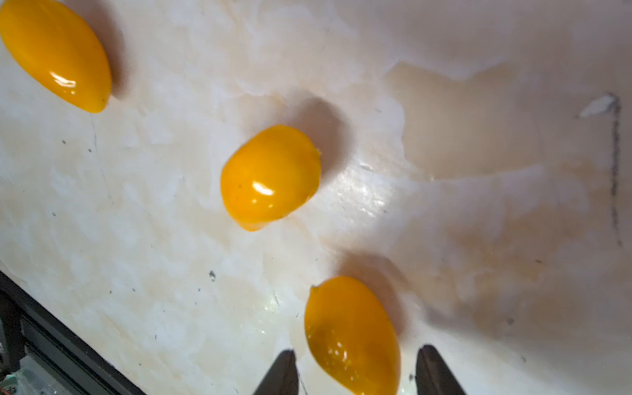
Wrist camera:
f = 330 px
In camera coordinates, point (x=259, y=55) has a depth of 0.101 m.
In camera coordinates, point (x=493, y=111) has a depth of 0.075 m.
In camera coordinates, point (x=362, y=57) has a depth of 0.086 m.
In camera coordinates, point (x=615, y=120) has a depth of 0.063 m.
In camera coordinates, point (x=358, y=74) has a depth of 0.088 m.
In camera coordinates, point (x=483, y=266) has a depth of 0.089 m.
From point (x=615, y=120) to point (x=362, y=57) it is 0.061 m.
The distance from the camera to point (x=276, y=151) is 0.089 m.
